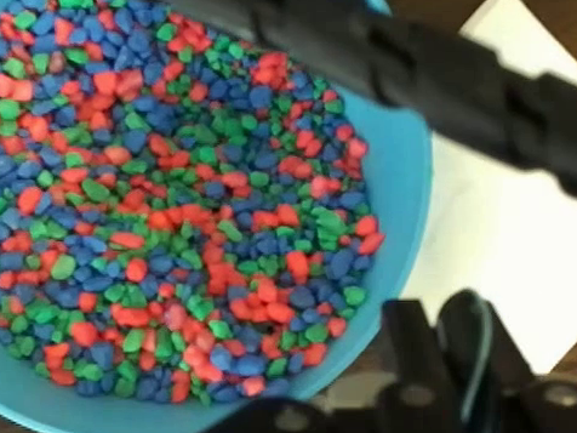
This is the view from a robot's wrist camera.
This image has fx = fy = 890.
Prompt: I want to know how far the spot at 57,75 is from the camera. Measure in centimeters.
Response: 29.7 cm

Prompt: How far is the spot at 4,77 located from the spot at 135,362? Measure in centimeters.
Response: 10.2 cm

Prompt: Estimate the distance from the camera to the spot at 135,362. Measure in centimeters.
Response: 28.4 cm

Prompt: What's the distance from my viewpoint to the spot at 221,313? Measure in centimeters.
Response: 28.3 cm

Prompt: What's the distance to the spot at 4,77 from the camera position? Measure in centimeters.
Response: 28.9 cm

